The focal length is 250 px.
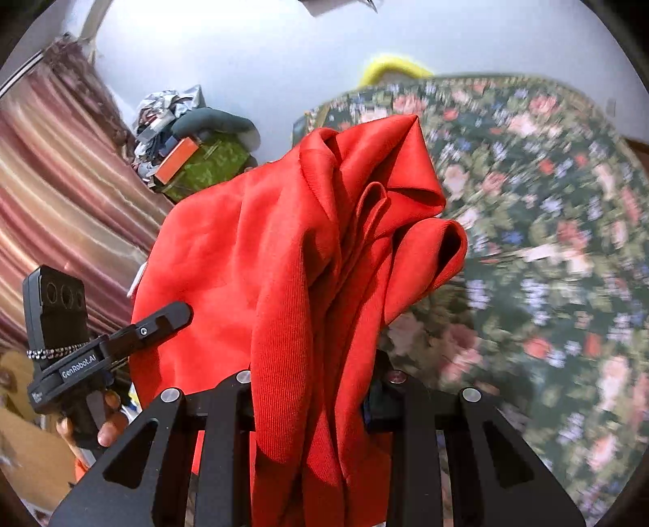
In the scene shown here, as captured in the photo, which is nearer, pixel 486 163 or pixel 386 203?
pixel 386 203

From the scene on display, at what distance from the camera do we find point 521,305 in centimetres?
15.5

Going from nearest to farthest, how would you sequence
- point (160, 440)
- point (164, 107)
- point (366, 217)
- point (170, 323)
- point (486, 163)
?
point (160, 440) < point (366, 217) < point (170, 323) < point (486, 163) < point (164, 107)

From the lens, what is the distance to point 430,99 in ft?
1.077

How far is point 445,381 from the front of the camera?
187 millimetres

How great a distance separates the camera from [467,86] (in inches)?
12.21

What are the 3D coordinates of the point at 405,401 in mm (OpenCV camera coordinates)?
(27, 41, 65)

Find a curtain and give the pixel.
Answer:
(53, 211)

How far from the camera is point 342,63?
855 millimetres

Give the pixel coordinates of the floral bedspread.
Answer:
(548, 251)

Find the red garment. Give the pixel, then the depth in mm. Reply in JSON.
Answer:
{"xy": [308, 243], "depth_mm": 77}

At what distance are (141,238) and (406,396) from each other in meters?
1.760

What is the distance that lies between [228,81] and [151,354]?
1.466 m

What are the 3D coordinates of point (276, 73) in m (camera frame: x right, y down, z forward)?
(-0.209, -0.981, 0.968)

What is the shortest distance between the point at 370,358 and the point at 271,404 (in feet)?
0.120

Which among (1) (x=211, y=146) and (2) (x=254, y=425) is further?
(1) (x=211, y=146)

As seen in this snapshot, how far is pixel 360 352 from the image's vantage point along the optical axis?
8.1 cm

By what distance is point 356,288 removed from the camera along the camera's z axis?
0.298 feet

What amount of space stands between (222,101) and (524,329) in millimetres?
1629

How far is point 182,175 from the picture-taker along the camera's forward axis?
1.141 meters
